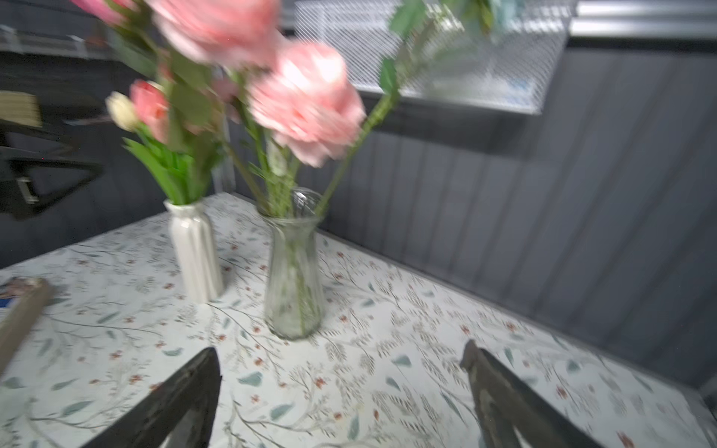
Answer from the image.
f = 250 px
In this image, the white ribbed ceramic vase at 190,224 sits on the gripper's left.
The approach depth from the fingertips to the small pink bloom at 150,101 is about 25 cm.
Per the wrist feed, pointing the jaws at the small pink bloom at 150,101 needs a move up.
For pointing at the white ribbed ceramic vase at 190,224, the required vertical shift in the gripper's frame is down.
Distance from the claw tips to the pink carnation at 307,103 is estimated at 14 cm.
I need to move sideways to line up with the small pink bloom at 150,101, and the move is 23 cm to the left.
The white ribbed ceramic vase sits 38 cm from the camera.
